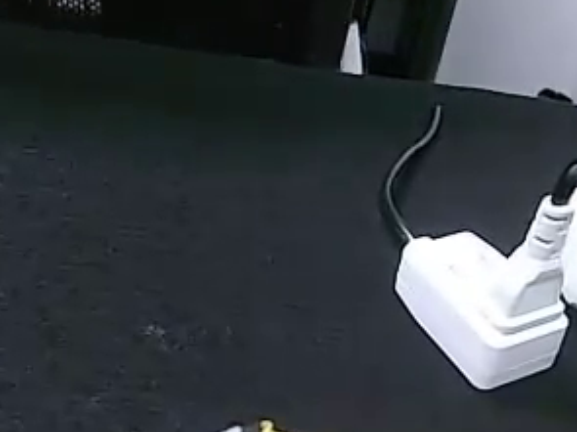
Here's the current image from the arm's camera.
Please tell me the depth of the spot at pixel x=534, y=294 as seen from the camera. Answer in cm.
Looks like 23 centimeters.

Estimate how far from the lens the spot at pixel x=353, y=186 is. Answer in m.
Somewhere near 0.32 meters.

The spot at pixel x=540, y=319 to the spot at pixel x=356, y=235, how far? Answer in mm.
It comes to 76 millimeters.

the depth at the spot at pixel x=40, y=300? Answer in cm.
Estimated at 25 centimeters.

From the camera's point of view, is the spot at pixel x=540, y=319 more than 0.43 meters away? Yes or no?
no

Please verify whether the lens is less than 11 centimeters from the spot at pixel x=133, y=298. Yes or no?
no

